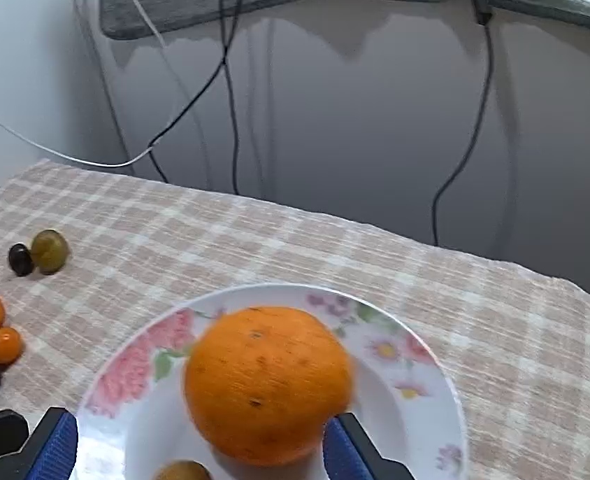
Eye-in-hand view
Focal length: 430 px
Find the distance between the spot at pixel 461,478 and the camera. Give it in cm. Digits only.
14.8
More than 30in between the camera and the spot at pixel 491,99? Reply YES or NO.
NO
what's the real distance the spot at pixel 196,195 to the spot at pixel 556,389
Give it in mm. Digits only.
320
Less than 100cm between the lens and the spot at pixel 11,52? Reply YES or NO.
YES
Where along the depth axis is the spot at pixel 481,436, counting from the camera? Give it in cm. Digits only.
19.6
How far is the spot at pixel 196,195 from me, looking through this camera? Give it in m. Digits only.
0.375
